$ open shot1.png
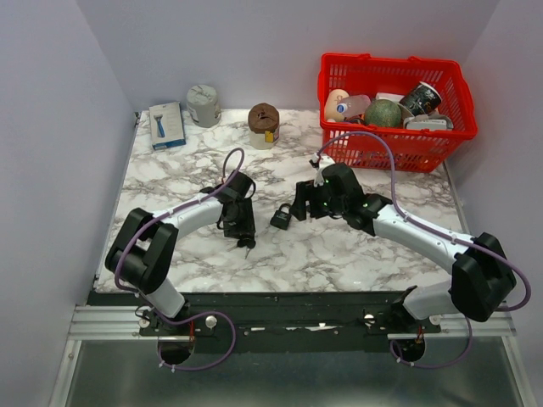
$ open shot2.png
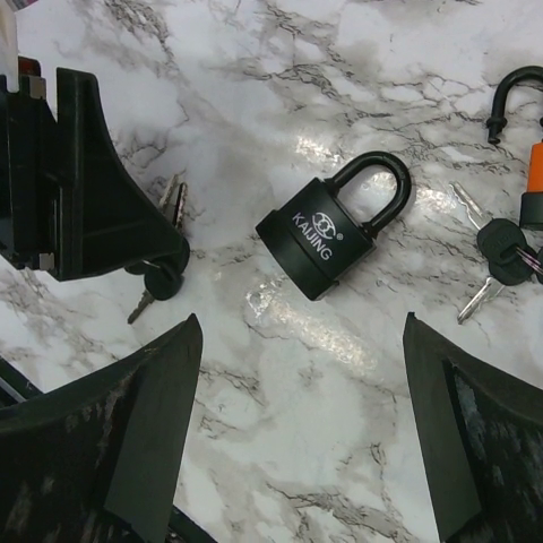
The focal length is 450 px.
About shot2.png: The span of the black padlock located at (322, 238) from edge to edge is 5.2 cm.
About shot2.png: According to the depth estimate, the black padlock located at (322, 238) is 24.6 cm from the camera.
